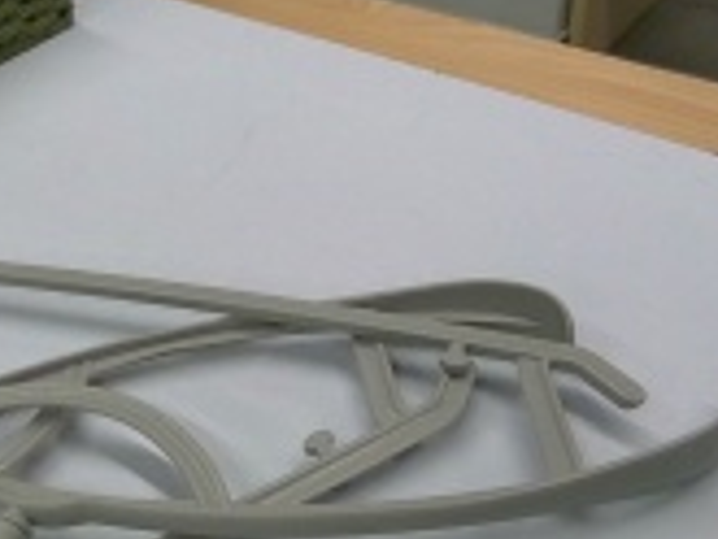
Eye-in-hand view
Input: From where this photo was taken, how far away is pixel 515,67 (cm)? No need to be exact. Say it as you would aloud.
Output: Fifty-three centimetres.
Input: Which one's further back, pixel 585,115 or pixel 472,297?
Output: Pixel 585,115.
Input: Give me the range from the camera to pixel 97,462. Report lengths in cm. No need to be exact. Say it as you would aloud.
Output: Thirty-one centimetres.
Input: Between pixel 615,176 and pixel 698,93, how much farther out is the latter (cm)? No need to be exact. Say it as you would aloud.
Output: Eight centimetres.
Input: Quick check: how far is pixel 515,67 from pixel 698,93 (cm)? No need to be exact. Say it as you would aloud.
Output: Ten centimetres.
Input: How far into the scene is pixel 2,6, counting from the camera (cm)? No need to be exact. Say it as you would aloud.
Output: Fifty-one centimetres.
